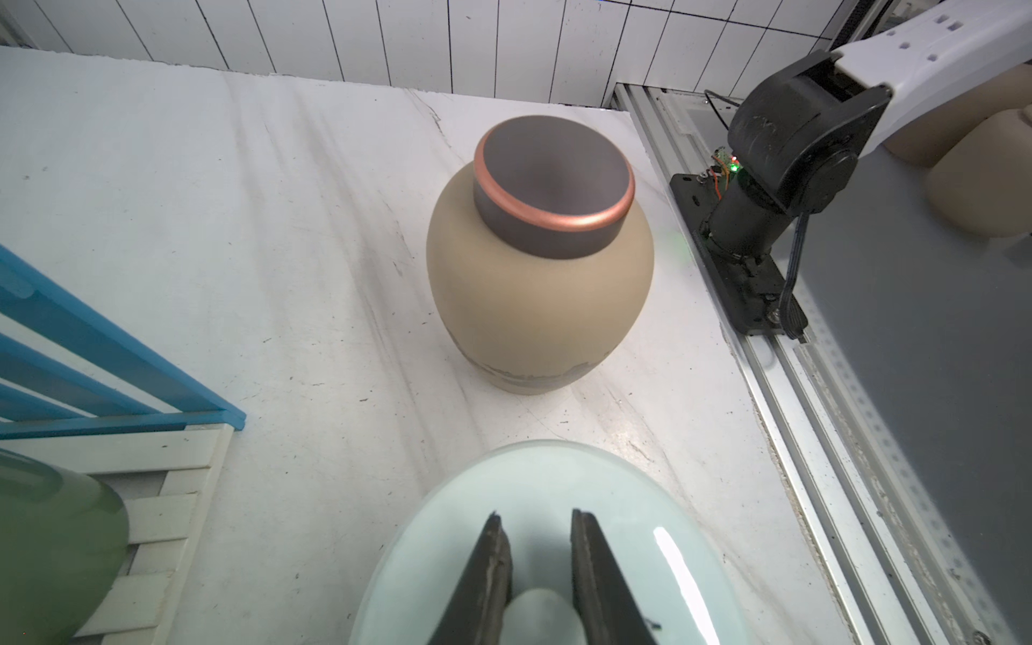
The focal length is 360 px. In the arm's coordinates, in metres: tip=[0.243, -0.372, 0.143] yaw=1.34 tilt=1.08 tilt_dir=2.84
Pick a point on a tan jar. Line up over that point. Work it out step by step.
Tan jar: at (539, 238)
Going straight down, the gripper lands at: (532, 528)
Error right in the picture ~ 0.002 m
Error up in the picture ~ 0.090 m
Picture right, in the arm's axes = (cos(yaw), sin(yaw)) = (cos(1.34), sin(1.34)) = (0.229, 0.973)
Picture up, in the arm's axes = (-sin(yaw), cos(yaw)) = (-0.973, 0.229)
Move = error right * picture right + error up * picture up = 0.002 * (0.229, 0.973) + 0.090 * (-0.973, 0.229) = (-0.087, 0.023) m
New position = tip + move = (0.243, -0.372) + (-0.087, 0.023) = (0.156, -0.349) m
Length of the move = sqrt((-0.087)**2 + 0.023**2) = 0.090 m
Lined up before moving (within 0.02 m)? 0.090 >= 0.02, so no
